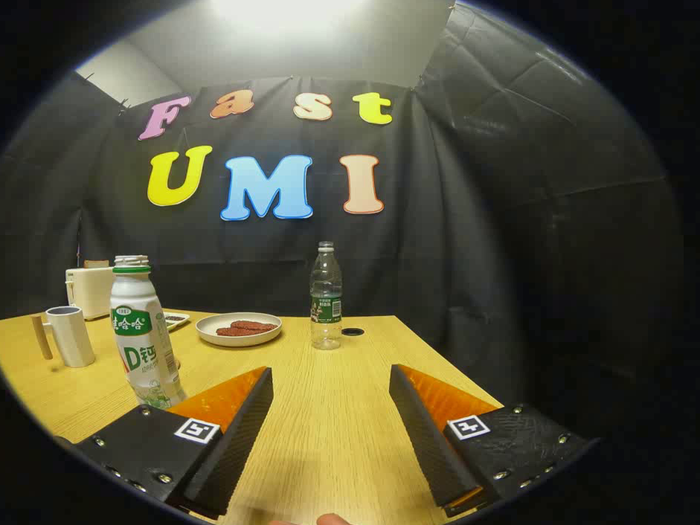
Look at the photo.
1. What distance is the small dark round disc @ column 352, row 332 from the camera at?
0.541 m
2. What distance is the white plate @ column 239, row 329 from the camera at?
0.465 m
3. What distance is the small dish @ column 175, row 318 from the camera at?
0.489 m
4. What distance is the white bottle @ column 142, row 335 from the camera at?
0.136 m
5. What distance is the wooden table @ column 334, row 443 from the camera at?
0.154 m
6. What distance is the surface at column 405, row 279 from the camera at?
0.923 m
